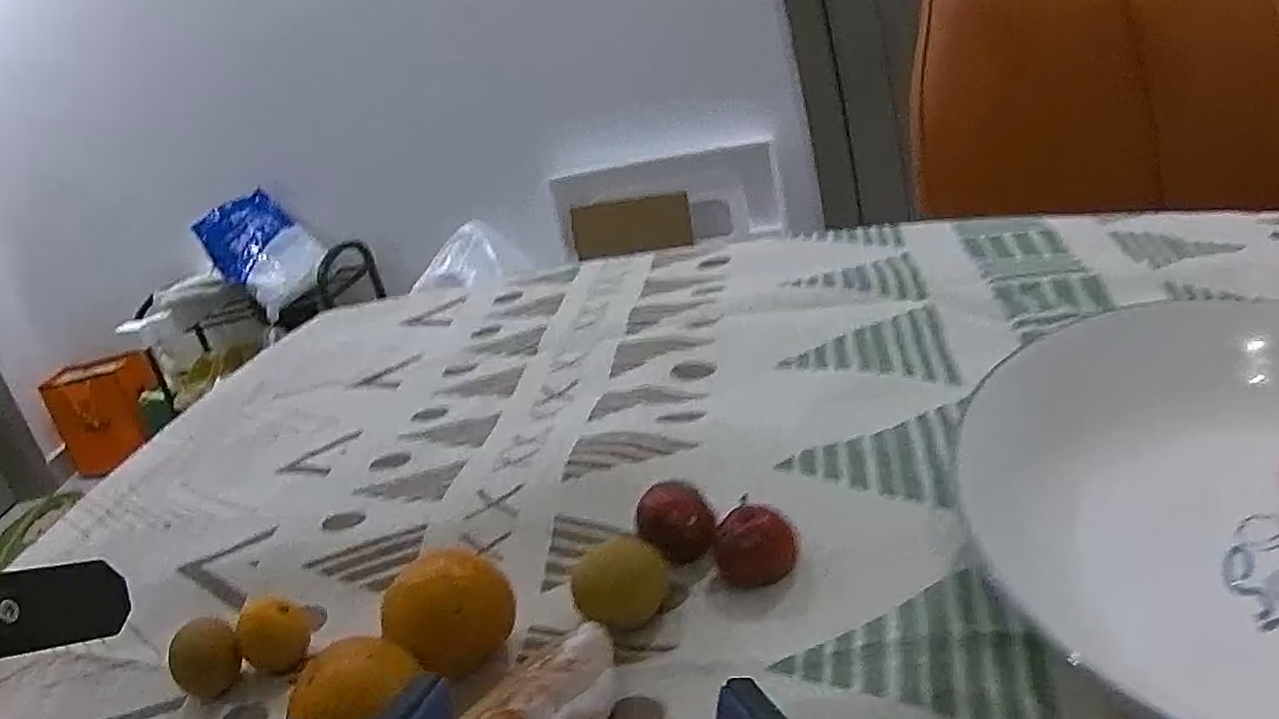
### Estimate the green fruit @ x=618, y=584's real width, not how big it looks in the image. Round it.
3 centimetres.

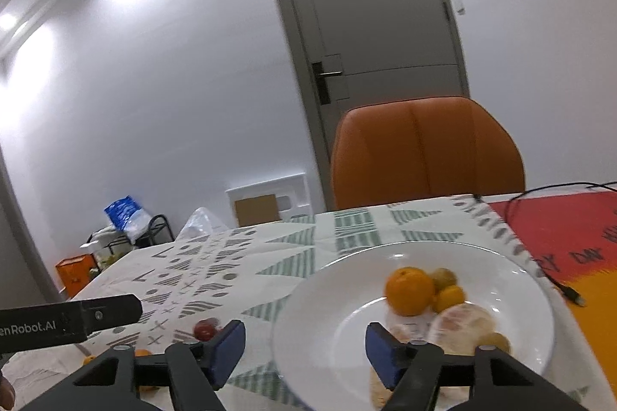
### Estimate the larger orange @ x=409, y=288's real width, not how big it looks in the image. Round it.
4 centimetres.

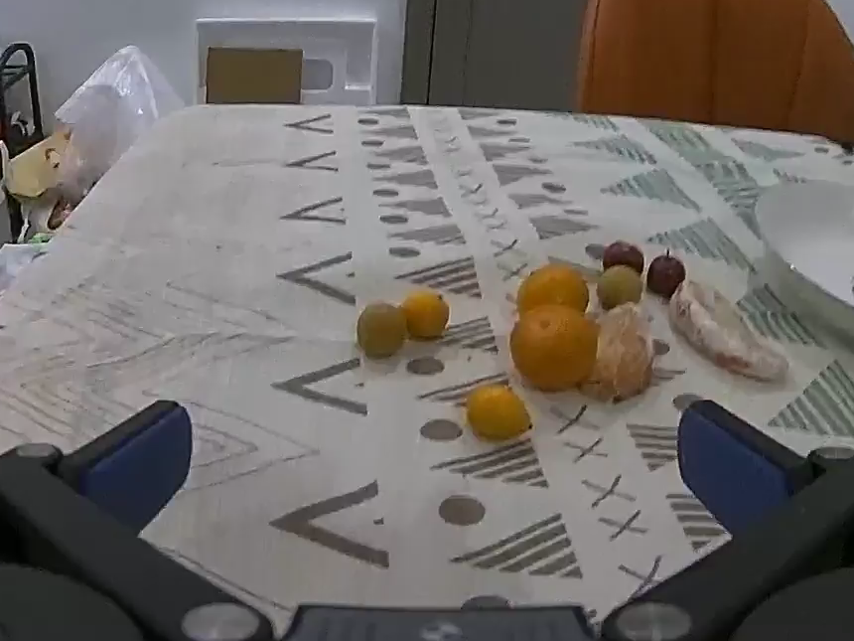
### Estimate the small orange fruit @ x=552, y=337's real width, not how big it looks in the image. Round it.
4 centimetres.

